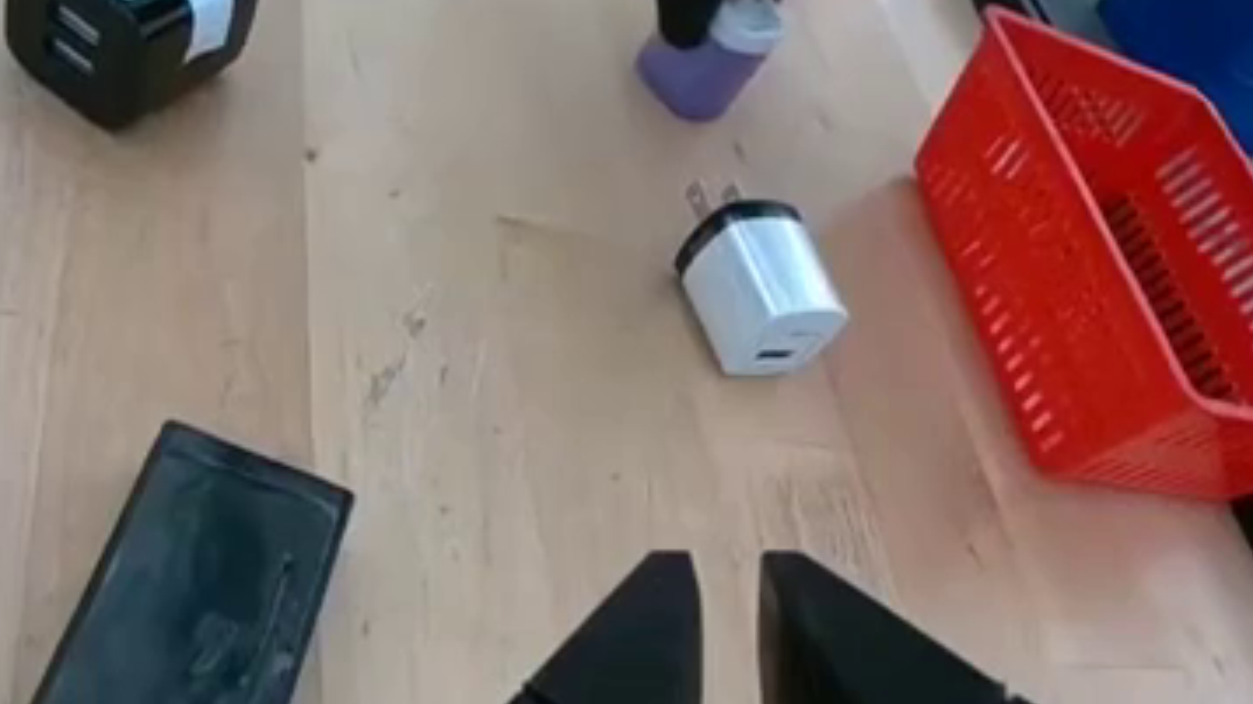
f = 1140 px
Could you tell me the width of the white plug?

About 33 mm

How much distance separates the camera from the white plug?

About 272 mm

